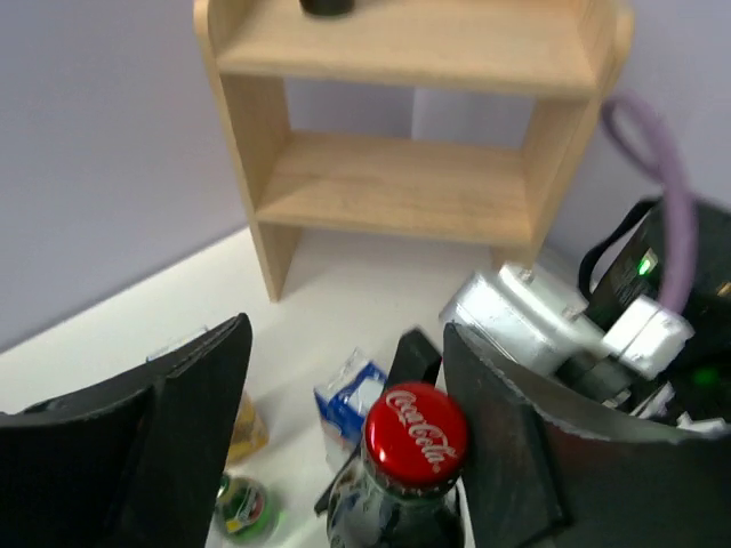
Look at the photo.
1. How far are the gripper fingertips from the cola bottle seen at <394, 499>?
Around 5.5cm
2. Work out how far the gripper fingertips are from the cap seen at <415, 430>.
Around 4.8cm
